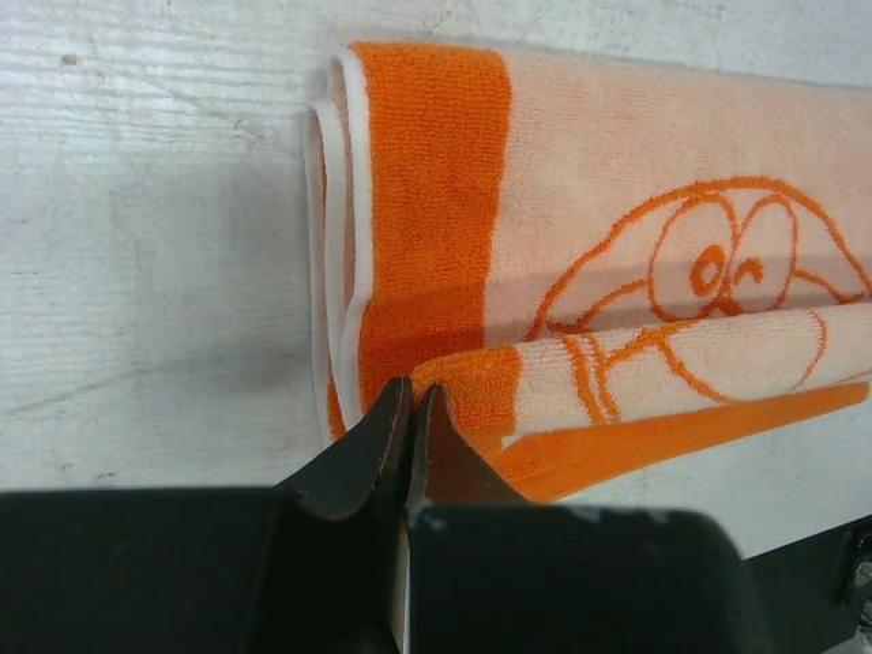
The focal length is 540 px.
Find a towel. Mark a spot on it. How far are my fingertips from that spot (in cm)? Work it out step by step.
Where the fingertips would meet: pixel (415, 394), depth: about 14.9 cm
Towel: pixel (616, 251), depth: about 21.4 cm
Forward = object depth - fingertip depth = 21.4 - 14.9 = 6.5 cm
Right of the fingertips: about 7.8 cm
Down from the fingertips: about -5.0 cm
Total distance = sqrt(forward^2 + right^2 + down^2) = sqrt(6.5^2 + 7.8^2 + (-5.0)^2) = 11.3 cm
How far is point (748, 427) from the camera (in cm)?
30.3
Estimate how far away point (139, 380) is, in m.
0.177
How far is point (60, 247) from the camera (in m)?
0.157
